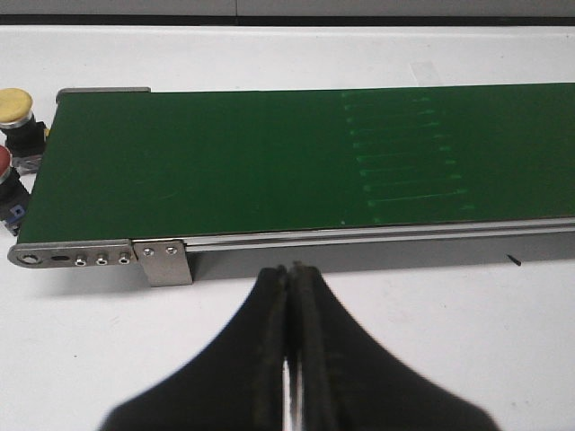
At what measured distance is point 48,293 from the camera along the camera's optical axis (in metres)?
0.351

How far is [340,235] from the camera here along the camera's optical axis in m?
0.322

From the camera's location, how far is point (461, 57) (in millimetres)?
560

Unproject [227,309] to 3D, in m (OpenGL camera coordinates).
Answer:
(-0.048, -0.091, -0.352)

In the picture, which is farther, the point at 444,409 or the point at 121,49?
the point at 121,49

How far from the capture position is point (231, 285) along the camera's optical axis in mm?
364

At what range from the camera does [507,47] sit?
0.577m

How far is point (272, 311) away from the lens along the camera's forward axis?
3.72 inches

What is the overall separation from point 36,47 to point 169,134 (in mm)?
281

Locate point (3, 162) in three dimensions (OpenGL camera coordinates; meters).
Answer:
(-0.212, 0.024, -0.330)

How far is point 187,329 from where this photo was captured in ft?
1.116

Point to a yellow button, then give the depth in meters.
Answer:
(15,105), 0.363 meters

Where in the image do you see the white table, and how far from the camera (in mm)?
[448,332], 351 mm

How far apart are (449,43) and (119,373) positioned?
0.529m

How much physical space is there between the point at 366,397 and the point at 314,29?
568 millimetres

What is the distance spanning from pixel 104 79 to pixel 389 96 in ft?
1.031

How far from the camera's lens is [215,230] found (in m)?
0.312

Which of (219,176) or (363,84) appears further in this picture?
(363,84)

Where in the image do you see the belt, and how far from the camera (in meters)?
[269, 162], 0.352 meters

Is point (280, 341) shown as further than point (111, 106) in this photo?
No
